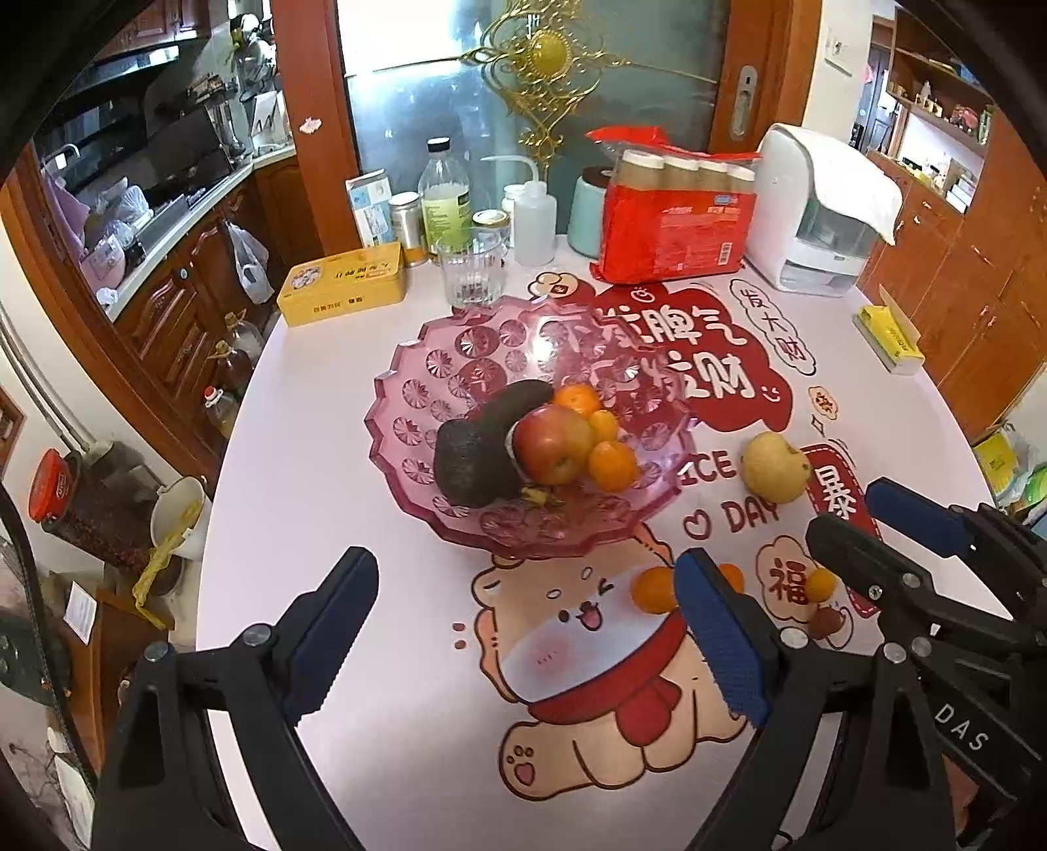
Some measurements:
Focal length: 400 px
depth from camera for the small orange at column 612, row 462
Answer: 30.3 cm
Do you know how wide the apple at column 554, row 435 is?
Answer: 6.3 cm
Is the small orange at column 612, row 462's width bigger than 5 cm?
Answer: nope
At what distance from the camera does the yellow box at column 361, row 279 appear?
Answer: 47.8 cm
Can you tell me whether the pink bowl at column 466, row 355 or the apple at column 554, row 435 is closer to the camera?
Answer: the apple
